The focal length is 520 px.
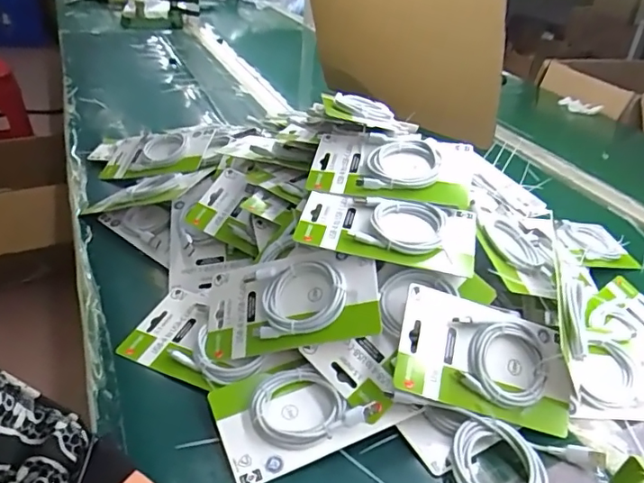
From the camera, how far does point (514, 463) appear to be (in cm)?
45.3

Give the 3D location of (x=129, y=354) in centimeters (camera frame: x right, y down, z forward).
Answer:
(-19.5, 11.5, 54.0)

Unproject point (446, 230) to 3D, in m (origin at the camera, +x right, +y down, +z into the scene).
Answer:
(0.128, -0.012, 0.532)

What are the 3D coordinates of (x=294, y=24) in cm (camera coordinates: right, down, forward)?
(-11.9, -93.4, 226.6)

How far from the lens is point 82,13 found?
2077 mm

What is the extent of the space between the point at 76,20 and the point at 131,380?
1.967 m

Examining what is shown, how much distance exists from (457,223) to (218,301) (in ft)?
0.873

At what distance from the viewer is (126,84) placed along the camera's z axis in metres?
1.535

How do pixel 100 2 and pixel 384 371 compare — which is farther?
pixel 100 2

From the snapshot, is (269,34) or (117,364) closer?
(117,364)

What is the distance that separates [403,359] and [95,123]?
984 mm

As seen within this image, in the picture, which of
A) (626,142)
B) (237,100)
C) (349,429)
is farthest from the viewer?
(626,142)

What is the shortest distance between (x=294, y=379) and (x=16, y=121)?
220.6 centimetres

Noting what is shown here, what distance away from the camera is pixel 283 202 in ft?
2.059

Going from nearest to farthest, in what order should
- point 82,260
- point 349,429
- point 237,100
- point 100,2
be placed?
point 349,429 → point 82,260 → point 237,100 → point 100,2

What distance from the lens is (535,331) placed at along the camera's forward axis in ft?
1.651

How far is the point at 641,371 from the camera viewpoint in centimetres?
53.2

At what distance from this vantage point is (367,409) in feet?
1.505

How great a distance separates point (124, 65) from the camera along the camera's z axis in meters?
1.602

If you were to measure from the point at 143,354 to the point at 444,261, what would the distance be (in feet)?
1.045

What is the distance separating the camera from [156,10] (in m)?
1.989

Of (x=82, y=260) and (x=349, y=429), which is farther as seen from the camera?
(x=82, y=260)

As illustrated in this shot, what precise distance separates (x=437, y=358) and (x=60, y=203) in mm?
1482
